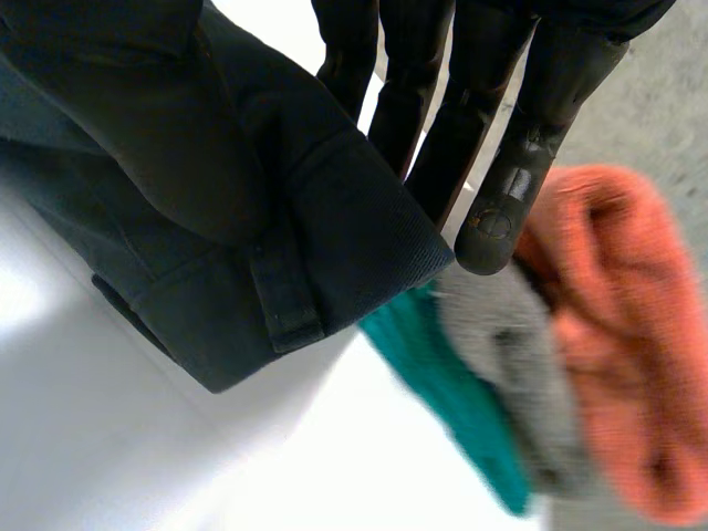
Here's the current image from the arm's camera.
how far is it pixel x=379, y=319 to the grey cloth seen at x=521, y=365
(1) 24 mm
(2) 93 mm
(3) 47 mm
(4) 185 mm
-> (2) 93 mm
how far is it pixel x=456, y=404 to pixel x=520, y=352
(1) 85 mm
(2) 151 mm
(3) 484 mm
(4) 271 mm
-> (1) 85 mm
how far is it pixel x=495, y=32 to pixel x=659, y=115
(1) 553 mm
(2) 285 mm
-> (1) 553 mm
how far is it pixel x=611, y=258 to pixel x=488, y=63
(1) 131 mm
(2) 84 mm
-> (1) 131 mm
